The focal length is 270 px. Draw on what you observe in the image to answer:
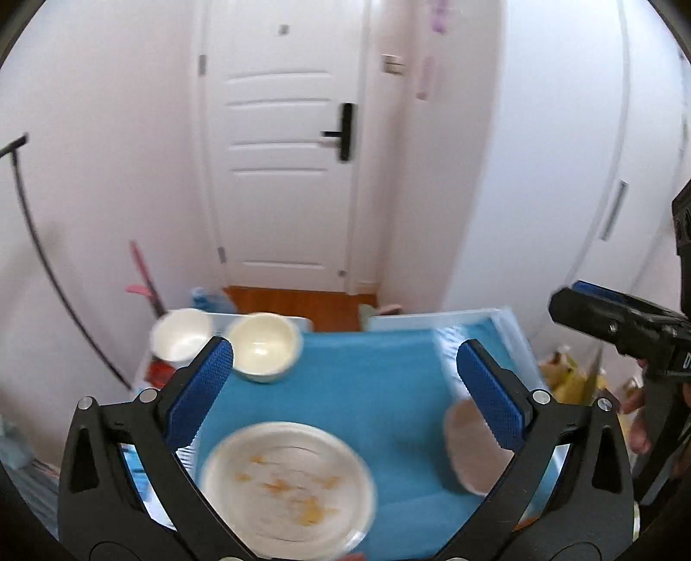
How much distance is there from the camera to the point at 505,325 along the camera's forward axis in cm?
41.9

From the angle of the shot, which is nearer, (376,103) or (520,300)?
(520,300)

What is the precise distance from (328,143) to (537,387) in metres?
1.10

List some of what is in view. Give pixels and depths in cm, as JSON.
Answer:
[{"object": "blue cloth-covered table", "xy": [367, 380], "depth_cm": 36.2}]

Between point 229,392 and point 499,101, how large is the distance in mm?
632

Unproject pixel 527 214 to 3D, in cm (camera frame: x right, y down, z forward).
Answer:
(38.5, -12.3, 46.7)

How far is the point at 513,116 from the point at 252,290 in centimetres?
152.0

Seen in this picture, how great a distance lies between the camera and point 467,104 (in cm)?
43.9

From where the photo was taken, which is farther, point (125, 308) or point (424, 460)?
point (125, 308)

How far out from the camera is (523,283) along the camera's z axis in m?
0.59

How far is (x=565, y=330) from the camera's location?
2.363ft

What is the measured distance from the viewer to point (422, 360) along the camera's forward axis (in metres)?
0.40

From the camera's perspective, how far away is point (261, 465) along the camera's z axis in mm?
234

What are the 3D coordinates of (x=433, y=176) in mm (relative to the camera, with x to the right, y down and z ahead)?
(235, -261, 667)

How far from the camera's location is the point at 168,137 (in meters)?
0.77

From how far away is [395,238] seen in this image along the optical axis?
3.643 ft

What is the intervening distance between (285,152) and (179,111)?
0.53 meters

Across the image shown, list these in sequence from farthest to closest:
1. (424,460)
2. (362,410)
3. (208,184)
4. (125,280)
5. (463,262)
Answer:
1. (208,184)
2. (125,280)
3. (463,262)
4. (362,410)
5. (424,460)
